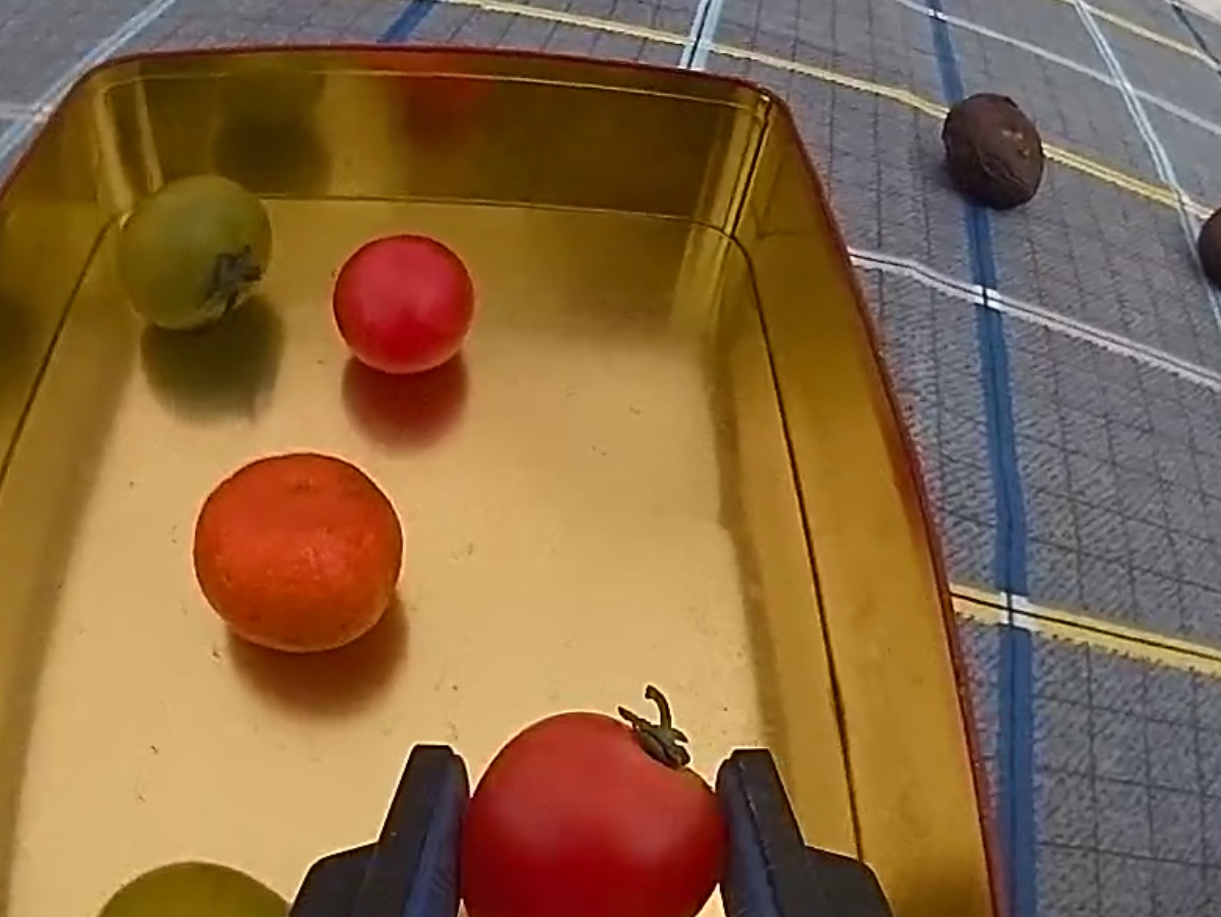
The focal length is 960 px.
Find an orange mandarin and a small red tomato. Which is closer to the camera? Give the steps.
Orange mandarin: pixel (299, 553), depth ≈ 15.1 cm
Small red tomato: pixel (405, 303), depth ≈ 19.3 cm
Depths: 15.1 < 19.3
Closer: orange mandarin
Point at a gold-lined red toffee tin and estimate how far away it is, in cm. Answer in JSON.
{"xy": [787, 342], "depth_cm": 21.0}
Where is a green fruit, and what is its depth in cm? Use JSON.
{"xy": [194, 252], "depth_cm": 19.0}
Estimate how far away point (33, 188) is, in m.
0.176
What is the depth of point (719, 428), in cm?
21.5
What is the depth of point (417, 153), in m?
0.230
